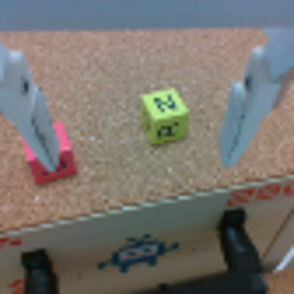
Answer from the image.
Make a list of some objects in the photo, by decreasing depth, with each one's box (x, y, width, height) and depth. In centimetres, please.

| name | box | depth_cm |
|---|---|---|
| yellow-green cube | [140, 88, 49, 56] | 33.2 |
| red cube | [24, 122, 53, 64] | 31.6 |

